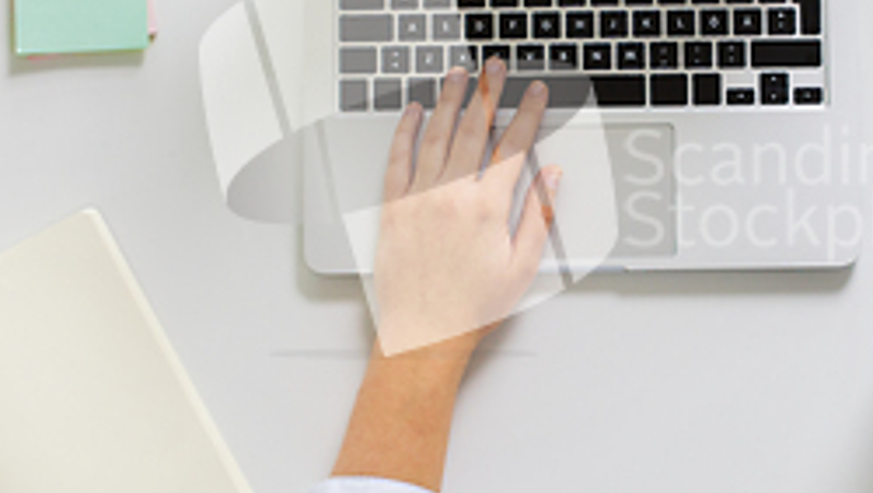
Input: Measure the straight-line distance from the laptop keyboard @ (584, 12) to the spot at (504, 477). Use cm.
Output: 26.0 cm
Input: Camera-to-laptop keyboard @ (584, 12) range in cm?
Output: 86.9 cm
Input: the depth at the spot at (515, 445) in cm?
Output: 85.5 cm
